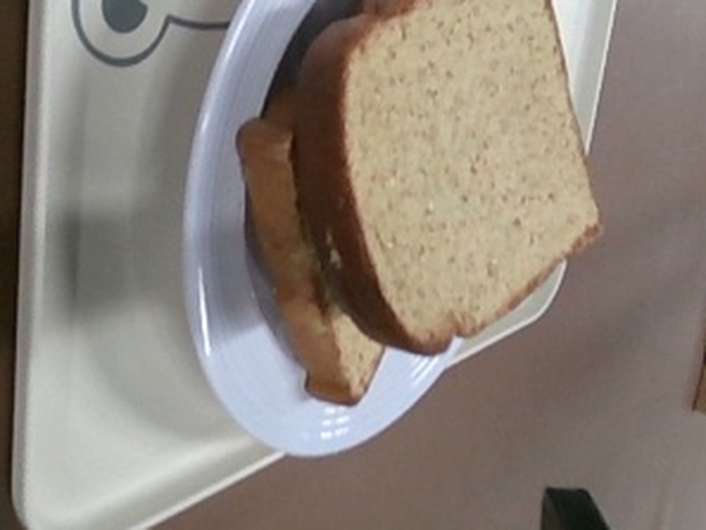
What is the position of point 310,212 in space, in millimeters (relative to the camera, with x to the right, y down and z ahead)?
(-12, -15, 264)

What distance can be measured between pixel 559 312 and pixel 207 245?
0.384 meters

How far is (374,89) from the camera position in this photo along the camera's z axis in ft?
0.851

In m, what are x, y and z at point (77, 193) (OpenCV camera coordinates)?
(-0.080, -0.021, 0.264)

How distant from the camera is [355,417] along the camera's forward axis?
36.0cm

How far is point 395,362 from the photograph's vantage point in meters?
0.372

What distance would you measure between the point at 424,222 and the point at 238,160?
0.059 metres

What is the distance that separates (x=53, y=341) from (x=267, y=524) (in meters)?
0.157

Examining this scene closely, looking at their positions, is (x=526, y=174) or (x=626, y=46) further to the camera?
(x=626, y=46)

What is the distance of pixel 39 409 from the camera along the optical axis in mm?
275

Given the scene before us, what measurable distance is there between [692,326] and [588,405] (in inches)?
10.33

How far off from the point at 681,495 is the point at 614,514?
0.902ft

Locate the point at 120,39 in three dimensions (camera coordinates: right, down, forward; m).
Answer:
(-0.067, -0.065, 0.259)

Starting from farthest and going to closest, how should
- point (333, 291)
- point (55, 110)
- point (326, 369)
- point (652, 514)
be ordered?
point (652, 514) → point (326, 369) → point (333, 291) → point (55, 110)

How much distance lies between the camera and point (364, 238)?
0.847 ft

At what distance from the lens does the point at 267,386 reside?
0.313 m

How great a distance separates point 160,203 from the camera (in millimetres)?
293

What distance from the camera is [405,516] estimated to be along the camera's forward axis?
19.63 inches

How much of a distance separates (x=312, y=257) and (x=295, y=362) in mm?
51

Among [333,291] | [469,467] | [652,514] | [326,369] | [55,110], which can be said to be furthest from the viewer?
[652,514]

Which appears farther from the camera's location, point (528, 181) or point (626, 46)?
point (626, 46)

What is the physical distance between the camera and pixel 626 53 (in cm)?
57.7

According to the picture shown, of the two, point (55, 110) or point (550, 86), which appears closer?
point (55, 110)
